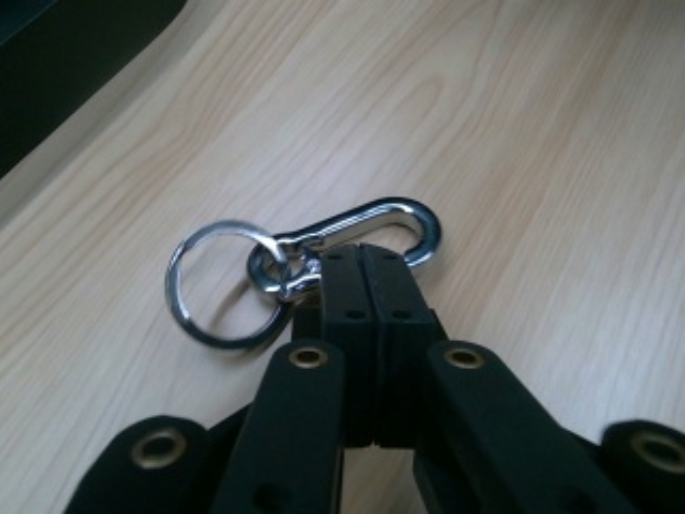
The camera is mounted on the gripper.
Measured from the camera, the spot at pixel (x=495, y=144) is 13.5 cm away.
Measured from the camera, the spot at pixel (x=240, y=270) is 11.9 cm away.
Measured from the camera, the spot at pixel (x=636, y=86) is 14.4 cm away.
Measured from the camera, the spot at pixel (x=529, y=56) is 15.0 cm away.
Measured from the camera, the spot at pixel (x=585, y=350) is 10.8 cm away.
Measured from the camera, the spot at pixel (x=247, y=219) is 12.5 cm away.
